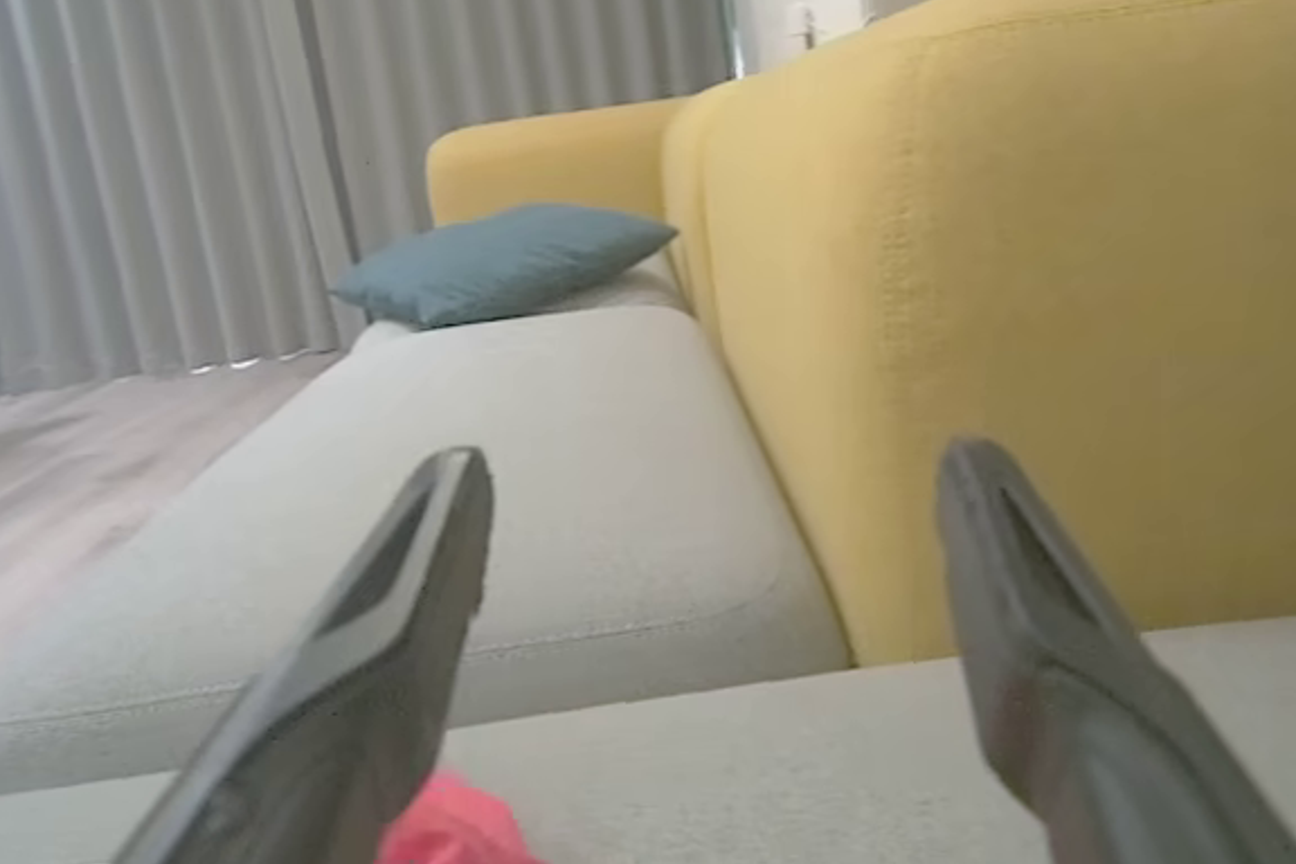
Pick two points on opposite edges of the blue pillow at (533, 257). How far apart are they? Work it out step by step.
Actual span ≈ 53.4 cm
Edges: (353, 305), (662, 223)
Span in the image = sqrt((662 - 353)^2 + (305 - 223)^2) = 320 px
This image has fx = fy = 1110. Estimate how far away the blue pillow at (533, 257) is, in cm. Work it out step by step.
Depth = focal length * actual span / span in the image = 1110 * 53.4 / 320 = 185.2 cm
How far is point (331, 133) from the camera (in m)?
3.69
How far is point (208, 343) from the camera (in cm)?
378.0
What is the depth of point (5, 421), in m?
3.29
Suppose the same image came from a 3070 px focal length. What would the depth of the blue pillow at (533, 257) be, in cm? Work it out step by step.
Depth = focal length * actual span / span in the image = 3070 * 53.4 / 320 = 512.3 cm
